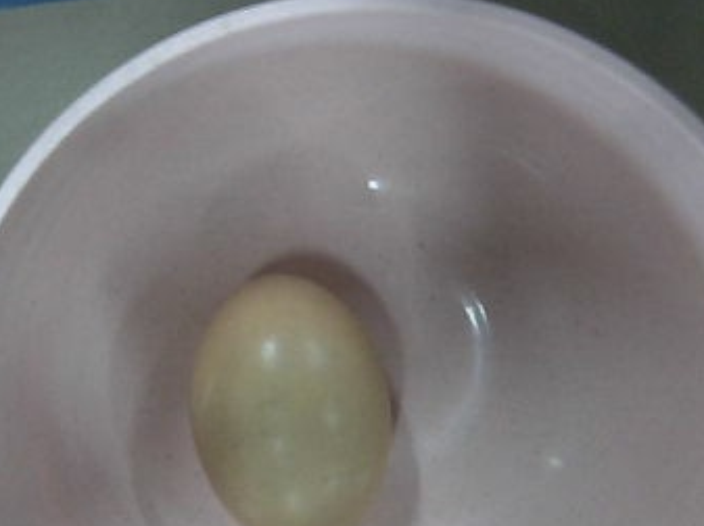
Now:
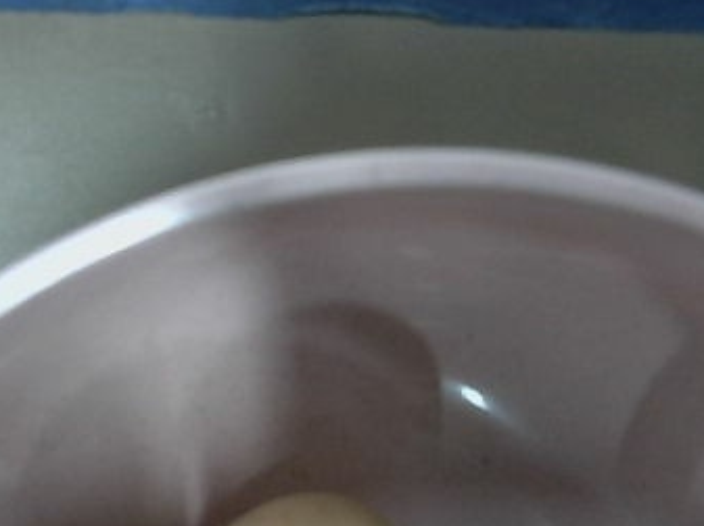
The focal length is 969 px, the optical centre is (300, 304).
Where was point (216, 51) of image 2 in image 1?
[209, 4]
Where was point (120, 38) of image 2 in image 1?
[142, 6]
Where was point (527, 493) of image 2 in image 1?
[470, 289]
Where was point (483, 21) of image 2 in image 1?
out of view
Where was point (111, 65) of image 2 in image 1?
[139, 26]
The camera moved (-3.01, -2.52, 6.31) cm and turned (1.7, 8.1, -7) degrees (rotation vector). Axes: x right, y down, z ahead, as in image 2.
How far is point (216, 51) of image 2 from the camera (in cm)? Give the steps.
Match in image 1: (209, 4)
Lens distortion: small
Without the rotation = (209, 4) rotated by (-1.7, -8.1, 7) degrees = (106, 12)
Disparity in x = 106 − 216 = -110 px
Pixels from centre = 106 − 300 = -194 px
Depth = (focal length × move right − pixels from centre × move ahead) ÷ disparity = (969 × (-3.01) − (-194) × 6.31) ÷ (-110) = (-2916.69 − (-1224.14)) ÷ (-110) = -1692.55 ÷ (-110) = 15.4 cm
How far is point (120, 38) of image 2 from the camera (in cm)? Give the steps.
Match in image 1: (142, 6)
Lens distortion: small
Without the rotation = (142, 6) rotated by (-1.7, -8.1, 7) degrees = (37, 3)
Disparity in x = 37 − 120 = -83 px
Pixels from centre = 37 − 300 = -263 px
Depth = (focal length × move right − pixels from centre × move ahead) ÷ disparity = (969 × (-3.01) − (-263) × 6.31) ÷ (-83) = (-2916.69 − (-1659.53)) ÷ (-83) = -1257.16 ÷ (-83) = 15.1 cm
